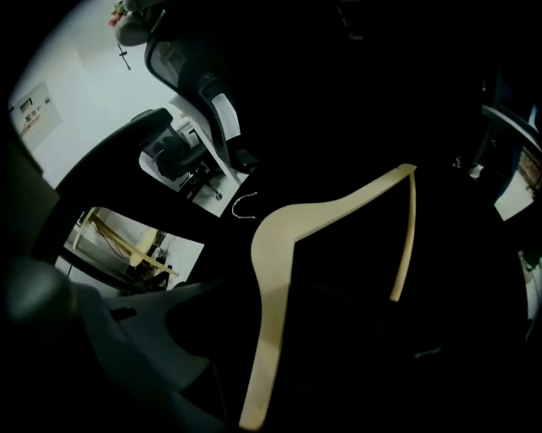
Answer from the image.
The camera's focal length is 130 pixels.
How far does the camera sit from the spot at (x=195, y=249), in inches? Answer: Approximately 35.7 in
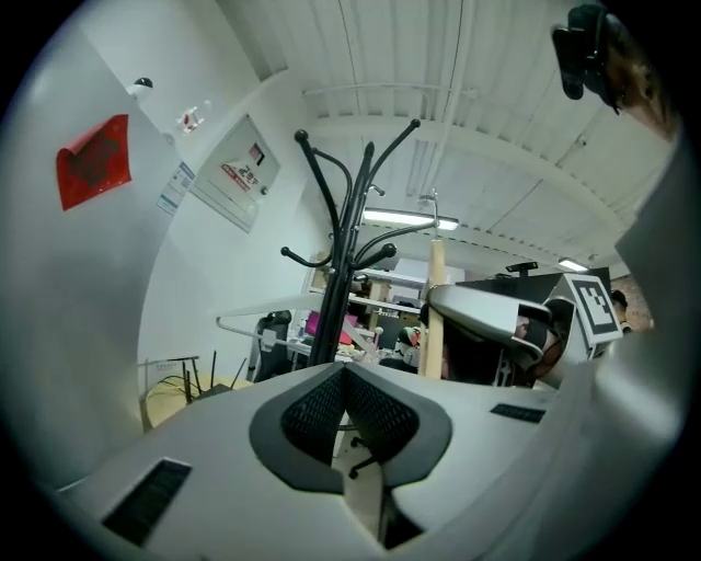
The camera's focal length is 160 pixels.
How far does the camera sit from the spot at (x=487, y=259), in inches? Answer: Approximately 101.1 in
